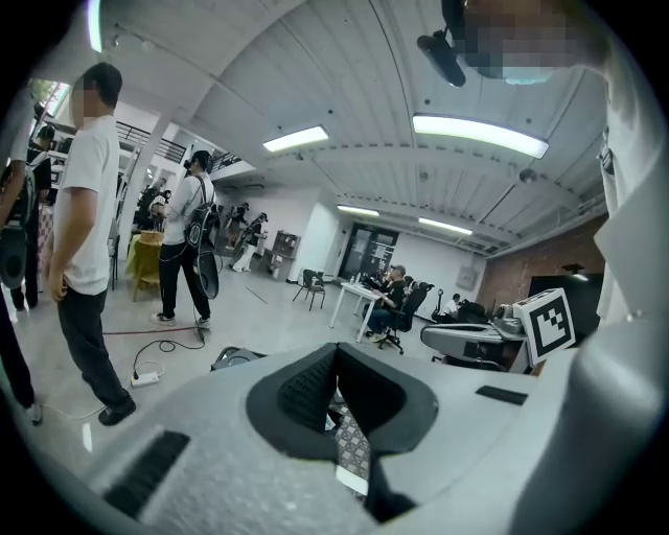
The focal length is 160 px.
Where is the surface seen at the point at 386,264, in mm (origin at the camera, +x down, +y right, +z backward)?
(-88, 1651, -5007)

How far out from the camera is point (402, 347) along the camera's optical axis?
99.63 inches

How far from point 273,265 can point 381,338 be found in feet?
11.304

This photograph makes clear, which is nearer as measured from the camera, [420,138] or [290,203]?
[420,138]

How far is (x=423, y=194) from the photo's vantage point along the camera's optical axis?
117.31 inches

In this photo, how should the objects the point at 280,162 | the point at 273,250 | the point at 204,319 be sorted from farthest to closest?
the point at 273,250 > the point at 280,162 > the point at 204,319

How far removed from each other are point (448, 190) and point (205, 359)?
4249 mm

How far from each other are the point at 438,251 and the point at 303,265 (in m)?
4.381

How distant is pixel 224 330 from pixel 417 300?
106.99 inches

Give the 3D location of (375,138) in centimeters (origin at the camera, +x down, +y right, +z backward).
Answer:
(-190.6, 59.1, -190.7)

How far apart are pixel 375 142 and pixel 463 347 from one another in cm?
275.7

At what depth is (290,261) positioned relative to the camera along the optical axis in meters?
4.349

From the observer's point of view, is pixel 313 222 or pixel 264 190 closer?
pixel 313 222

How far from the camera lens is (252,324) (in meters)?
1.885

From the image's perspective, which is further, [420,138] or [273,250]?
[273,250]

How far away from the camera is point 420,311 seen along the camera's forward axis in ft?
15.577

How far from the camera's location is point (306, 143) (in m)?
2.471

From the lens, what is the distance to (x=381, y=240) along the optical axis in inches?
200.43

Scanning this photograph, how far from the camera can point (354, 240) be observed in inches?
211.88

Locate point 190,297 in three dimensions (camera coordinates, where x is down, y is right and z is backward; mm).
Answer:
(430, -2089, -1789)

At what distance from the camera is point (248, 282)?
10.751 feet

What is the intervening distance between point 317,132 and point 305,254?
3349 mm

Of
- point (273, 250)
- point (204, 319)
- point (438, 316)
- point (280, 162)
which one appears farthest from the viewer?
point (273, 250)
